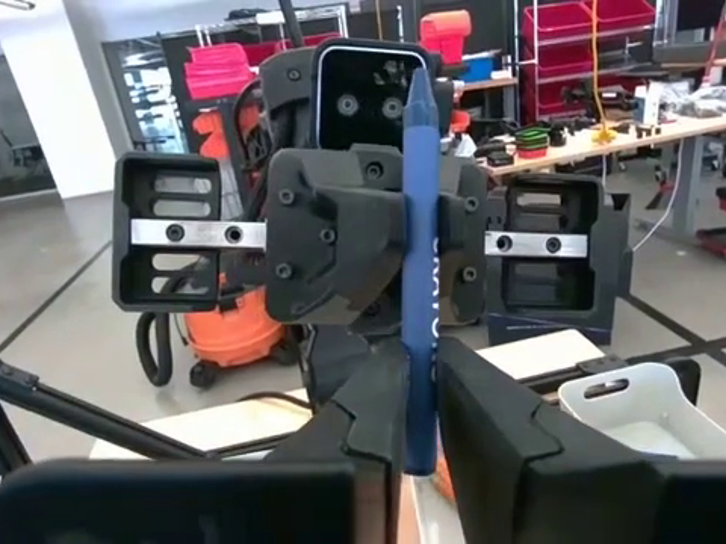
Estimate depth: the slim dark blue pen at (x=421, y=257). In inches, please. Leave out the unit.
4

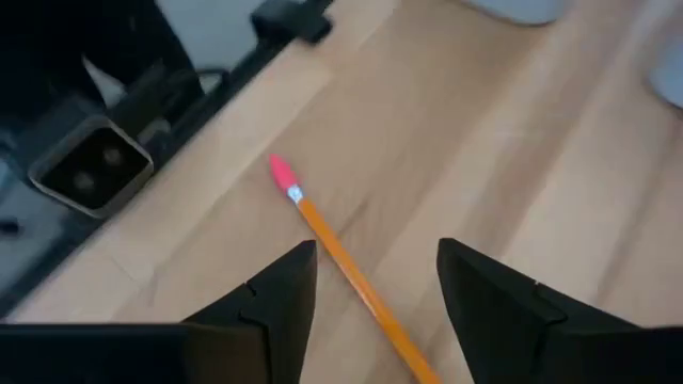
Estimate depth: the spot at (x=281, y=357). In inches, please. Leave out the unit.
3

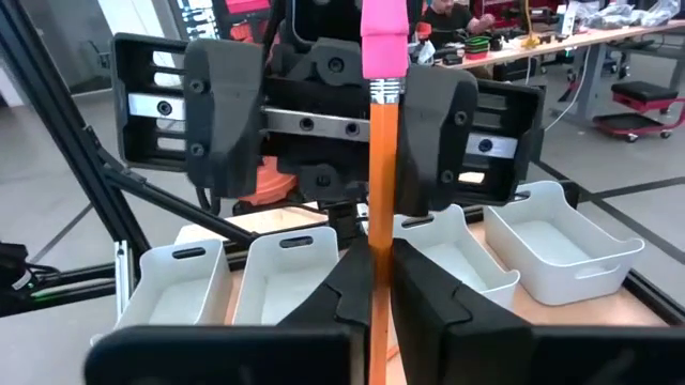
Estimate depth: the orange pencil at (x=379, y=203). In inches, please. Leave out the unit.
4

